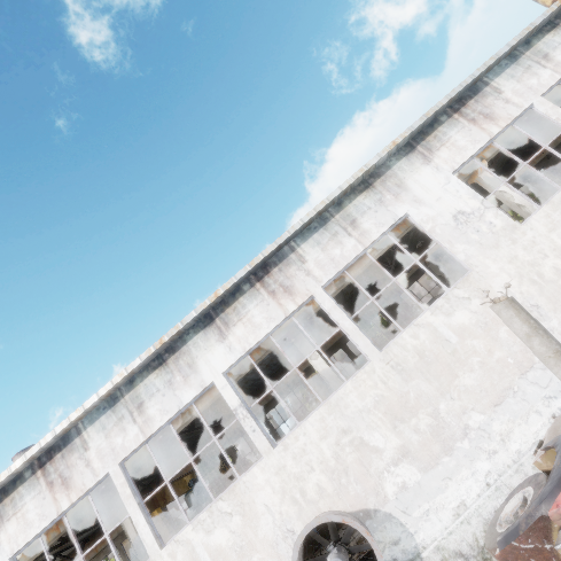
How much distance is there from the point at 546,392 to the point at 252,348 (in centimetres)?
809

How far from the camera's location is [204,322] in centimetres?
1224

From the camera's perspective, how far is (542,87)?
11936mm

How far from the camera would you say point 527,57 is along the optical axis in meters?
12.3

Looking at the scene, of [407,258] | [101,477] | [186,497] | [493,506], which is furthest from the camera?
[407,258]

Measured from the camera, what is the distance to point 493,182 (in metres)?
14.4

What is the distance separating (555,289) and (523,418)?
3633 mm

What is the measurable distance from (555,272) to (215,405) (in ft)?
64.8

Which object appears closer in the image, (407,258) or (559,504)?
(559,504)

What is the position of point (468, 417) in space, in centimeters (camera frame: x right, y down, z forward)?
(497, 356, 1006)

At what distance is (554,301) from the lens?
1031 cm

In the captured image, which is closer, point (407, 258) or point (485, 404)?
point (485, 404)

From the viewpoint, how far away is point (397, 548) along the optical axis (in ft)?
31.8

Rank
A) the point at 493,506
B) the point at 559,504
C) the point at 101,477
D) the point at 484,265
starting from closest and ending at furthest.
the point at 559,504
the point at 493,506
the point at 484,265
the point at 101,477

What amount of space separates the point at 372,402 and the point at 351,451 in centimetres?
141

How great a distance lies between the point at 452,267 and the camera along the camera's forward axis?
117ft

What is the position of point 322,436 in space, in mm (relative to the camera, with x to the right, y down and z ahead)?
(1181, 4307, 10670)

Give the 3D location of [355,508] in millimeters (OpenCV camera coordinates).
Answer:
(1934, 5881, 10094)

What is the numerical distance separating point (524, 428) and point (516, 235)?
5311 mm

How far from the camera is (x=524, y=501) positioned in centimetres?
506

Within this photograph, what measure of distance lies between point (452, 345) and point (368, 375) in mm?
2496

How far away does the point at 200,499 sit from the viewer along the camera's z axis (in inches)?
745

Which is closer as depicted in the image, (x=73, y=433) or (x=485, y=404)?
(x=485, y=404)
